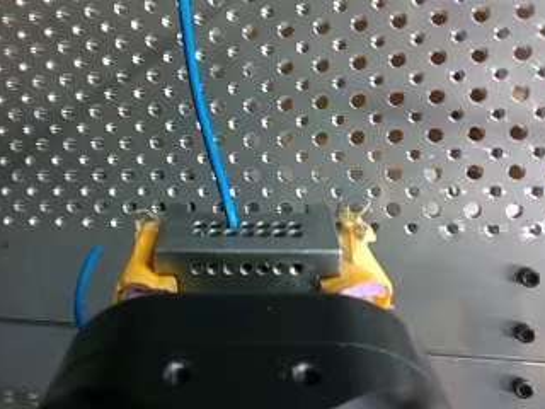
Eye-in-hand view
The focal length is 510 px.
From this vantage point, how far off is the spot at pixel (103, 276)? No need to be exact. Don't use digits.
thirty-three centimetres
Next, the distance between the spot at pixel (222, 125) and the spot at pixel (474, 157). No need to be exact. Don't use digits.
fourteen centimetres
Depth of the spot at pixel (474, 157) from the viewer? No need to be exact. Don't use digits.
twenty-seven centimetres
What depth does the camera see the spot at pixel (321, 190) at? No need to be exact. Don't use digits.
twenty-nine centimetres
